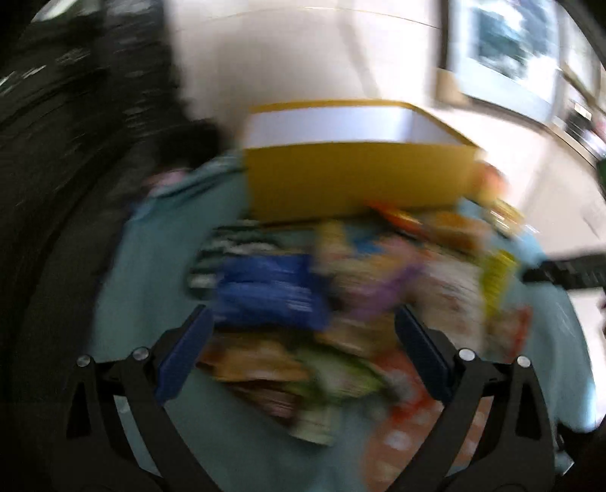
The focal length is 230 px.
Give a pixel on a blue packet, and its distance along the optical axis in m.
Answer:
[265, 291], 0.173 m

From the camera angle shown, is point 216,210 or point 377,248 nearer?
point 377,248

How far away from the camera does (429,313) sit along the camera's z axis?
0.160m

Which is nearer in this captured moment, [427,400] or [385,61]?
[427,400]

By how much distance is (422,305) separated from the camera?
166 millimetres

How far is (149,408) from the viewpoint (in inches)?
1.59

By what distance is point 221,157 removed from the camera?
405 millimetres

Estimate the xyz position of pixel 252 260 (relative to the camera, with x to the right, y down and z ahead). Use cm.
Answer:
(-4.4, 1.6, 20.2)

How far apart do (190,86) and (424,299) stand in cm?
54.4

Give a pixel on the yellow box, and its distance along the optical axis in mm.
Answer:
(356, 178), 261 mm

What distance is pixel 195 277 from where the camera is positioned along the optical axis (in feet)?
0.869

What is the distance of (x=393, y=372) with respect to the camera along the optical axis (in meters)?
0.157

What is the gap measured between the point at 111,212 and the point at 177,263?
5.56 inches

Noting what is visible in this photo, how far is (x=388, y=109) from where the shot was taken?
397mm

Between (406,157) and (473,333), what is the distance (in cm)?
20.2

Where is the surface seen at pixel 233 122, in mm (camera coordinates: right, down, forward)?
(-151, -265, 452)

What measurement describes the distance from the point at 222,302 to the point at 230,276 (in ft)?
0.089

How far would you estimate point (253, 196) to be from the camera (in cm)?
26.6

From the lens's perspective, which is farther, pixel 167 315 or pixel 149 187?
pixel 149 187
